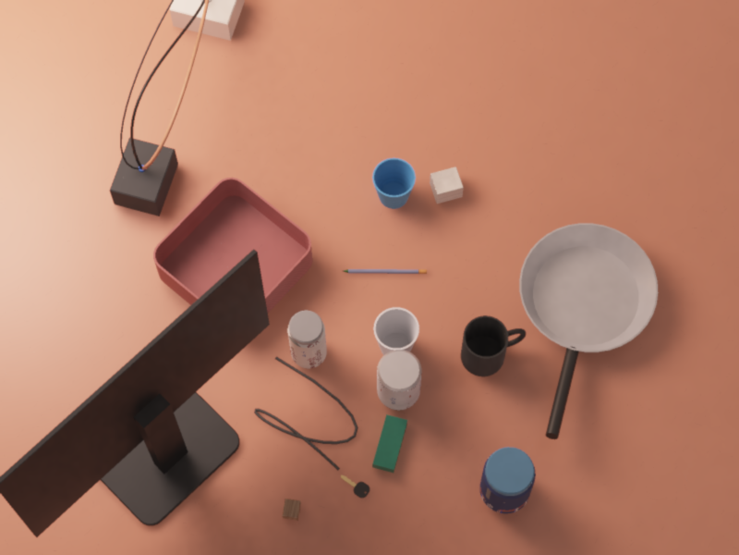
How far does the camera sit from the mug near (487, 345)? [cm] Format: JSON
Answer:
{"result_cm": 298}
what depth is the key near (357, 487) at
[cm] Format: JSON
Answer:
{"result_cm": 288}
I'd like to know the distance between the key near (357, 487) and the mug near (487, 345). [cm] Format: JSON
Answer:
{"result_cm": 34}
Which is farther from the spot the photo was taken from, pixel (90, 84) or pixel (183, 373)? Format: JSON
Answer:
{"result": "pixel (90, 84)"}
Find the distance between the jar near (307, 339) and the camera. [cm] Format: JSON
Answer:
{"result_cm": 284}
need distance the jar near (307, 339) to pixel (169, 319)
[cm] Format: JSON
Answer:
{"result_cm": 29}
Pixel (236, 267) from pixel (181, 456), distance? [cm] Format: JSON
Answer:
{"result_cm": 49}
